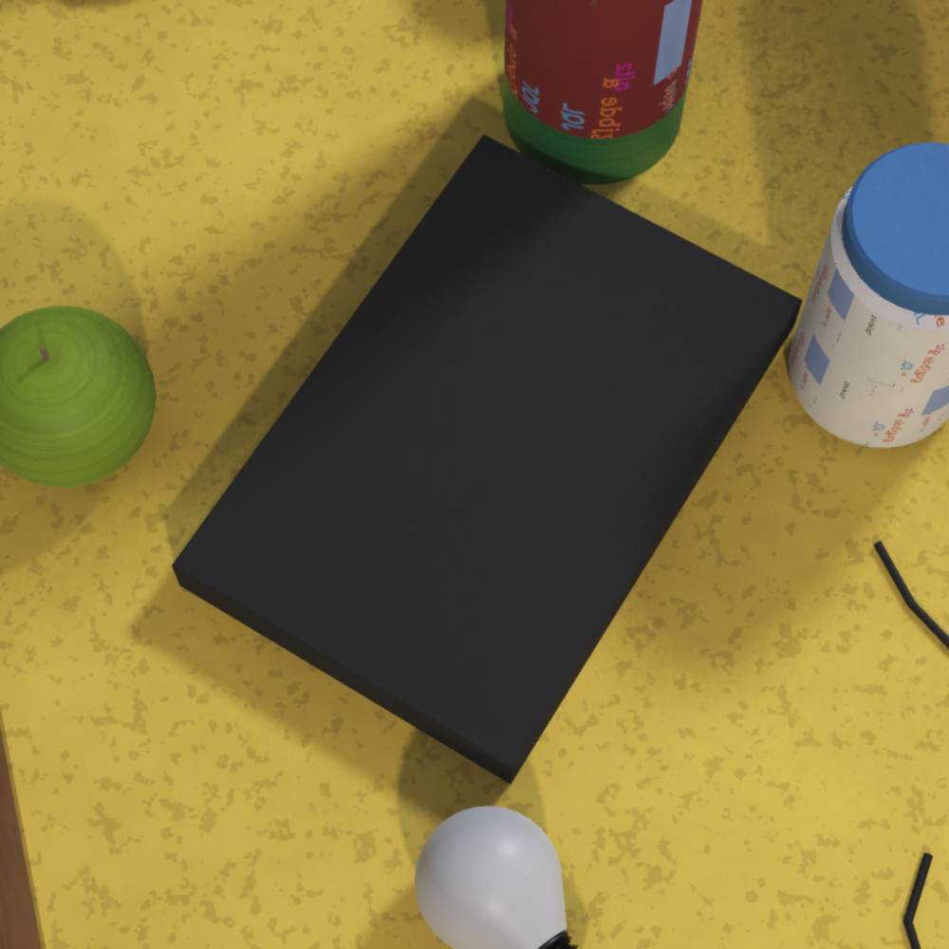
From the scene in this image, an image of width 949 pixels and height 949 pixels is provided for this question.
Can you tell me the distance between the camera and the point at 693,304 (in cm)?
86.9

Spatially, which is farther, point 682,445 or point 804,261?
point 804,261

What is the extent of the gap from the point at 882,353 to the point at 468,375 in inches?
7.20

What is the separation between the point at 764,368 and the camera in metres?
0.872

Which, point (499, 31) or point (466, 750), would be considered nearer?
point (466, 750)

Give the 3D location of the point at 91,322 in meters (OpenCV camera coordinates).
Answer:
(-0.164, -0.065, 0.822)

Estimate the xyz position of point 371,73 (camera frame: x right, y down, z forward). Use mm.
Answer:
(-51, -199, 951)

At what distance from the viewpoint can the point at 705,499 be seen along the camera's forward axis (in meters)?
0.860

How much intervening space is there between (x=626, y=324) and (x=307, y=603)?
7.58 inches

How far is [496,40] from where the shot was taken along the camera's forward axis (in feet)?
3.147

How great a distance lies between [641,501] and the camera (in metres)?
0.831

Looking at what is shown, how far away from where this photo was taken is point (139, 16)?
3.165ft

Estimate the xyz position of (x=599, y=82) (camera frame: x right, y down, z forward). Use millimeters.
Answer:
(55, -173, 848)

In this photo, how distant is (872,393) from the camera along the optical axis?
0.819m

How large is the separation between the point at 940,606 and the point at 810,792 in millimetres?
104

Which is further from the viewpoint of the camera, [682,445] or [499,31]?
[499,31]

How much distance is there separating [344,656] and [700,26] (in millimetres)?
380

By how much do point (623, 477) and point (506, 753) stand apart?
13.3 centimetres

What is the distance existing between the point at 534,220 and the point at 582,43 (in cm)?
9.4

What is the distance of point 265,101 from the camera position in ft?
3.099

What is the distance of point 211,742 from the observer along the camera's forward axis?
2.676 feet
